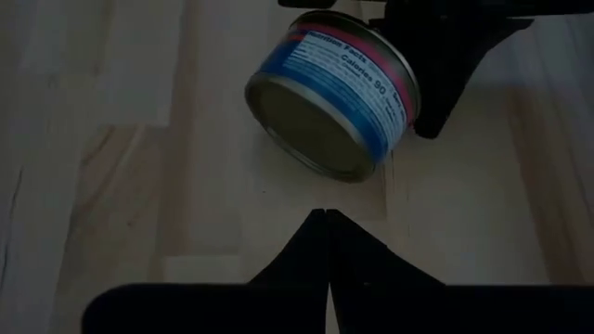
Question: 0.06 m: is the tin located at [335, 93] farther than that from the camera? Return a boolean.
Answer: true

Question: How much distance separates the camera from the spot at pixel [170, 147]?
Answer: 0.182 m

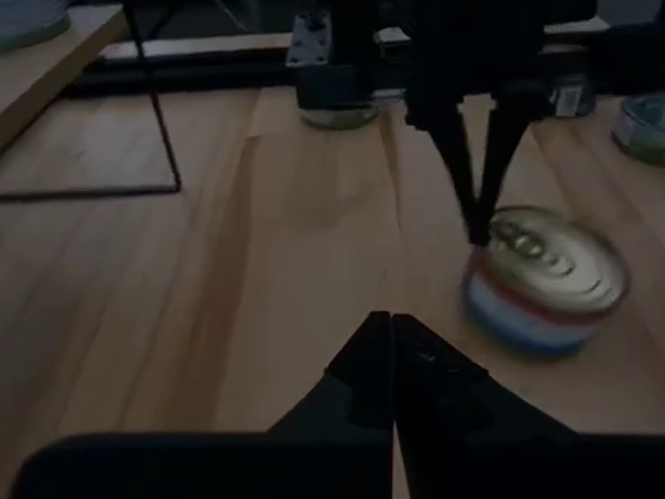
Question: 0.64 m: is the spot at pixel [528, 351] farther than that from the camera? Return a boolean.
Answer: false

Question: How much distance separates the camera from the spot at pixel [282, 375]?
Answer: 0.275 m

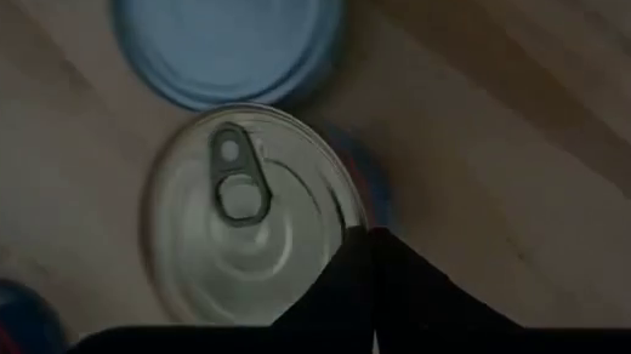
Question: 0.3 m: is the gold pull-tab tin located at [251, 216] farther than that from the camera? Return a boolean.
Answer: false

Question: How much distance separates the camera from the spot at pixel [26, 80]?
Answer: 0.193 m

